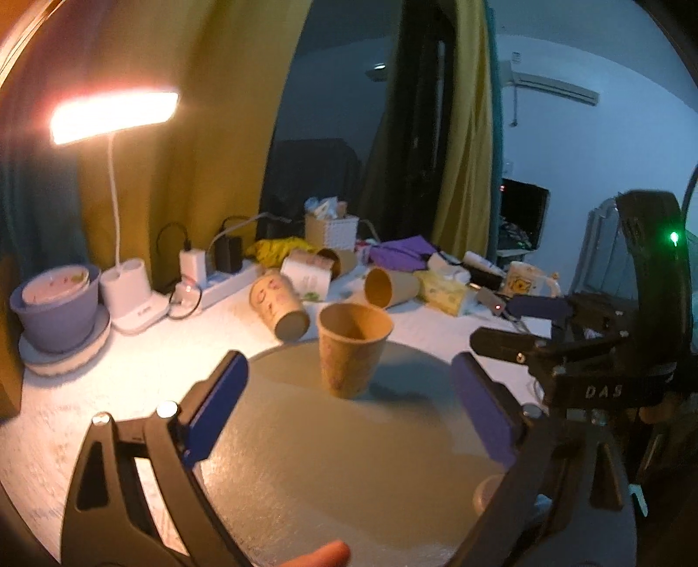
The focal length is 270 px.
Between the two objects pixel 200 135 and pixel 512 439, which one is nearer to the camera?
pixel 512 439

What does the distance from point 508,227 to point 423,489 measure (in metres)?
1.795

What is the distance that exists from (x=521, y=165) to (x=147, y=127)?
2.289 meters

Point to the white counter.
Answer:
[87,393]

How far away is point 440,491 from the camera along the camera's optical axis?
0.162 metres

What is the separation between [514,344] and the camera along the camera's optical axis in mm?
129

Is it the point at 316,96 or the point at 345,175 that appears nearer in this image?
the point at 316,96

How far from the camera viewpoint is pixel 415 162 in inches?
43.35

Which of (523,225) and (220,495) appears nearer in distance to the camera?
(220,495)

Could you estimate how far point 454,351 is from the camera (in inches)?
14.32

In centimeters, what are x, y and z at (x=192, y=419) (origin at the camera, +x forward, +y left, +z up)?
(6.9, 5.1, -4.5)

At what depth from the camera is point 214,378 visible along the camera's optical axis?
9.0 centimetres

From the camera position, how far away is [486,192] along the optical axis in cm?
110.4

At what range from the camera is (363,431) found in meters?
0.225

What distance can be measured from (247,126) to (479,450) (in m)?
0.576

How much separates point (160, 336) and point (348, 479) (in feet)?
0.993

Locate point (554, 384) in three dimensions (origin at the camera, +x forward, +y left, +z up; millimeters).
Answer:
(87, -93, -45)

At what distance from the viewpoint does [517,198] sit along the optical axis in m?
1.574

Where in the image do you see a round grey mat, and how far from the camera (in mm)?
(306, 458), 190 mm
